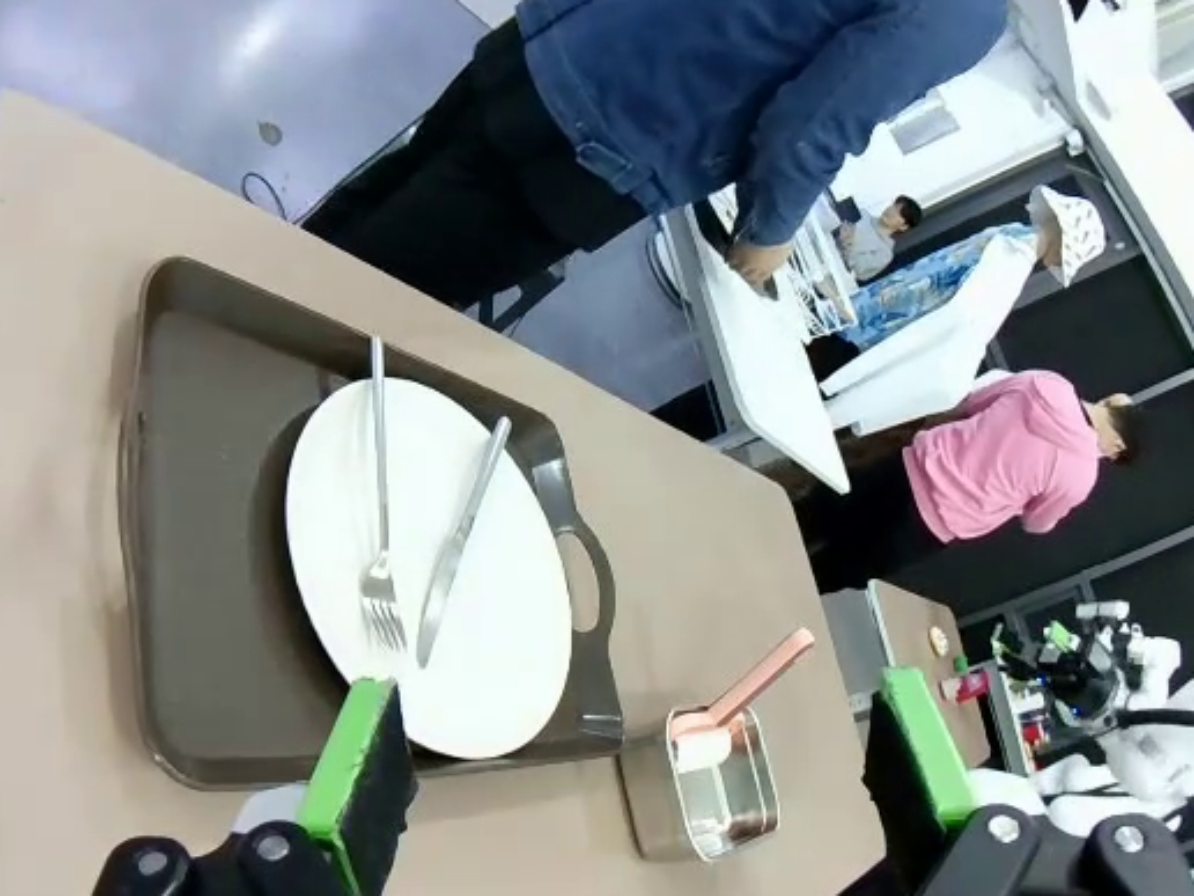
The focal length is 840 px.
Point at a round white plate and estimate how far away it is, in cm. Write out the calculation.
Position in the image: (487, 691)
Edge pixels: (339, 392), (517, 748)
Size in the image = sqrt((517 - 339)^2 + (748 - 392)^2) = 398 px
Physical size ≈ 25.1 cm
Distance from the camera = focal length * physical size / size in the image = 840 * 25.1 / 398 = 53.0 cm
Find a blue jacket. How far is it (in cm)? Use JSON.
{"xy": [739, 38], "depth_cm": 89.3}
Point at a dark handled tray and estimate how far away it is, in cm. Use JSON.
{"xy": [241, 691], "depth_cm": 38.4}
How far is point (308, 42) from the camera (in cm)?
204.5
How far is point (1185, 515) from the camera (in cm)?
353.6
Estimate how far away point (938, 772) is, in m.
0.11
